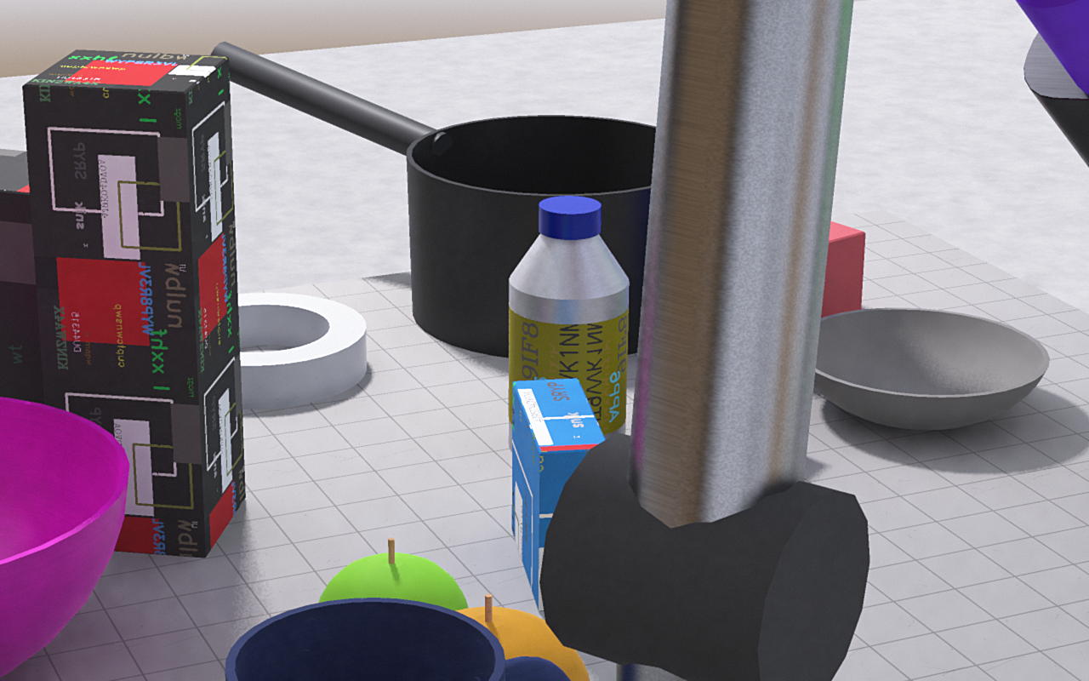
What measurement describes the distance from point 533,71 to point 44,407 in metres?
4.52

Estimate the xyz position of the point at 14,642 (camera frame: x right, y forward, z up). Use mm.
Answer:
(-201, 878, -114)

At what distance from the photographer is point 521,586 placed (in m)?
1.01

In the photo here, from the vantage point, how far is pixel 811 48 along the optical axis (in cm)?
59.8

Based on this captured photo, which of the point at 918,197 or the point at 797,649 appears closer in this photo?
the point at 797,649

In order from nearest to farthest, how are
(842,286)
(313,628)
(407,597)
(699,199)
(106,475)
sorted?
(699,199) → (313,628) → (407,597) → (106,475) → (842,286)

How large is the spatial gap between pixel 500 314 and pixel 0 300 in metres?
0.31

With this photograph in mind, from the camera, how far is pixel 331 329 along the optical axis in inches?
49.06

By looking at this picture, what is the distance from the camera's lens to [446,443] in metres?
1.16

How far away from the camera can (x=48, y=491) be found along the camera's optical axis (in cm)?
99.2

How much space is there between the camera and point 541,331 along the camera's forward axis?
111.3 centimetres

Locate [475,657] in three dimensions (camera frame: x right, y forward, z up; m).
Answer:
(-0.022, 0.743, -0.101)

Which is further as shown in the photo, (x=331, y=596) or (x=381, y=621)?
(x=331, y=596)

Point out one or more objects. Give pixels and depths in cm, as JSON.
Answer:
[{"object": "box", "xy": [143, 279], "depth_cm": 99.3}, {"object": "bowl", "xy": [925, 366], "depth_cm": 124.8}]

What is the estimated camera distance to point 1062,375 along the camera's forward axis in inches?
49.56

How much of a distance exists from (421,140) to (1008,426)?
379mm

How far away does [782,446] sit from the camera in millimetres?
629

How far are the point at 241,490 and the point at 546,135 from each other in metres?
0.39
